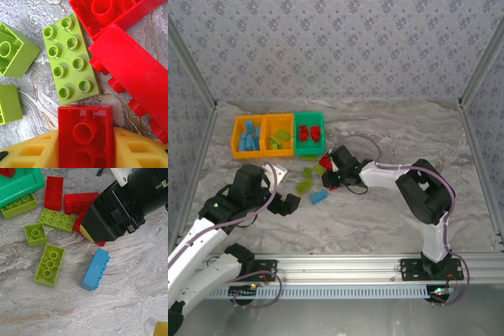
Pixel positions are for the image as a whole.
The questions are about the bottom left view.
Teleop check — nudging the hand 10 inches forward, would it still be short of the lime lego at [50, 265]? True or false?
false
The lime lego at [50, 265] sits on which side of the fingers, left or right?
left
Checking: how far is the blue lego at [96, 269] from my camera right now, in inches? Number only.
9.9
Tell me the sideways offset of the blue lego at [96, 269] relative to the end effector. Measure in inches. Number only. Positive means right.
1.5
